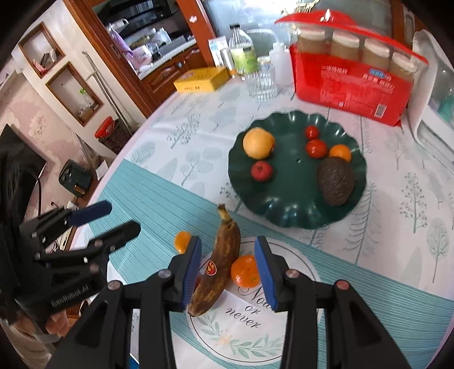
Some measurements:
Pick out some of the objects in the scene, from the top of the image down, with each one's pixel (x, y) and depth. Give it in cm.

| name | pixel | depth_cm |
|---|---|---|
| clear green-label bottle | [241, 46] | 37.3 |
| yellow box | [208, 79] | 44.8 |
| clear glass cup | [261, 86] | 35.8 |
| red cherry tomato | [311, 132] | 28.0 |
| yellow orange fruit | [258, 143] | 27.2 |
| red cherry tomato | [315, 148] | 25.6 |
| yellow orange fruit | [342, 151] | 22.9 |
| dark avocado | [335, 178] | 19.9 |
| dark green scalloped plate | [292, 197] | 25.7 |
| yellow orange fruit | [182, 239] | 25.6 |
| yellow orange fruit | [244, 272] | 19.8 |
| brown banana | [216, 276] | 21.0 |

